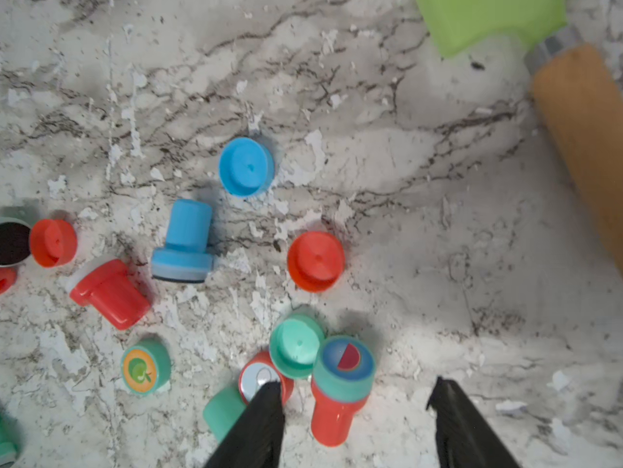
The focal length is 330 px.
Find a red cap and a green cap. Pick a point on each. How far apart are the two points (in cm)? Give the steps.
Red cap: pixel (317, 253), depth ≈ 15.5 cm
Green cap: pixel (297, 337), depth ≈ 15.7 cm
Gap in the image plane ≈ 3.9 cm
Depth gap = 15.7 - 15.5 = 0.2 cm
Straight-line distance = sqrt(gap in the image plane^2 + depth gap^2) = sqrt(3.9^2 + 0.2^2) = 3.9 cm
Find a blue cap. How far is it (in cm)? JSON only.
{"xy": [246, 161], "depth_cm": 16.2}
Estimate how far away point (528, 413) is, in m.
0.138
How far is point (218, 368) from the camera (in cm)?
17.3
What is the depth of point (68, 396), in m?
0.200
